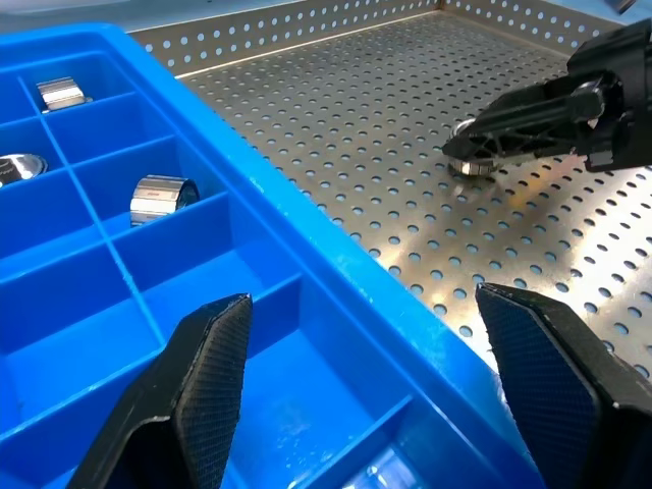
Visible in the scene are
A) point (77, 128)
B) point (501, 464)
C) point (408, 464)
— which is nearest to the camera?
point (501, 464)

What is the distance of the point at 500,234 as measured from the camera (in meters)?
0.23

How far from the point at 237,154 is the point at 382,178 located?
125 mm

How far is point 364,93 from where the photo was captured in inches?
13.55

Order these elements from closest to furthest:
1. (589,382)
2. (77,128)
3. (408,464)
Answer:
1. (589,382)
2. (408,464)
3. (77,128)

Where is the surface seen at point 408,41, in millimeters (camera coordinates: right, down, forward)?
(86, -222, 423)

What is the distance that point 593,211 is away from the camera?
24.8 cm

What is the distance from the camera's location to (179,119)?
185 millimetres

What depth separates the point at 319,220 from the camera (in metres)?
0.14

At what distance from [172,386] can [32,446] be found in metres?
0.08

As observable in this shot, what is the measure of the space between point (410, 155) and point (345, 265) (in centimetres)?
18.1

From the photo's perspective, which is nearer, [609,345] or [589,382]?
[589,382]

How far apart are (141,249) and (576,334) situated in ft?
0.50

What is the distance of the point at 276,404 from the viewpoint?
15.1 centimetres

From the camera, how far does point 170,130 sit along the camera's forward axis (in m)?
0.20

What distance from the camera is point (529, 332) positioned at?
0.08 meters

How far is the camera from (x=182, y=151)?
199 millimetres

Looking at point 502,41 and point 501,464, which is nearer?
point 501,464

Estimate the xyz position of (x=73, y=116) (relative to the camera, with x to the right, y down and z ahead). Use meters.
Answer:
(-0.137, -0.071, 0.213)

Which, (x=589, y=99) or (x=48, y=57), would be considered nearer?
(x=589, y=99)

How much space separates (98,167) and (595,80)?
0.24 meters

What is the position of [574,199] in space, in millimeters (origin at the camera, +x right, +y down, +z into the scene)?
(160, -32, 257)

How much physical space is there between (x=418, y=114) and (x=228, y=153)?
207 mm
